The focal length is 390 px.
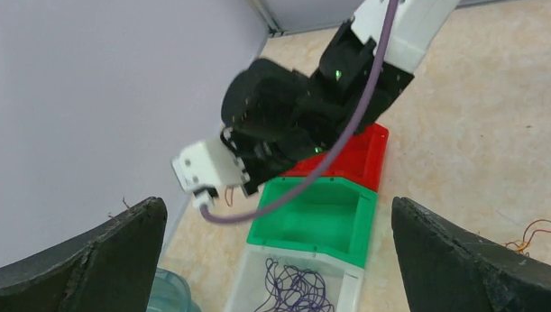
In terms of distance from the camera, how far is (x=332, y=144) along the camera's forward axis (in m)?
0.39

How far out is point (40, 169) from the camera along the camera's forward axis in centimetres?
64.6

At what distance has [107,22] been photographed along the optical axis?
28.64 inches

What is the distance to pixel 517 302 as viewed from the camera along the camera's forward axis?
0.226 feet

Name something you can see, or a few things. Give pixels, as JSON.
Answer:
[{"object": "purple cable", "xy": [298, 293]}]

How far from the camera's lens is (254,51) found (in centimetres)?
106.4

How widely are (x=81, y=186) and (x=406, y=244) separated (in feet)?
2.28

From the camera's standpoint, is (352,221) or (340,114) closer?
(340,114)

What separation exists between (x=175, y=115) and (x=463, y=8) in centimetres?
64.5

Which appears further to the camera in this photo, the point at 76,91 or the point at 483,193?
the point at 76,91

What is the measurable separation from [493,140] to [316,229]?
1.024ft

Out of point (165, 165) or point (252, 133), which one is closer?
point (252, 133)

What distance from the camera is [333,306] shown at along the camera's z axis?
0.57 meters

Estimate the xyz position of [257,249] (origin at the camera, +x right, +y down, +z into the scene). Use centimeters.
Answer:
(-2.8, 14.4, 60.4)

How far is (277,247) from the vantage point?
1.921 feet

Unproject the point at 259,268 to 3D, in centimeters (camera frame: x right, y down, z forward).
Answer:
(-2.6, 17.8, 61.9)

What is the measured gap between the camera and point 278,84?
1.130 feet

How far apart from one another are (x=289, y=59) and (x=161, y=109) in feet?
1.10
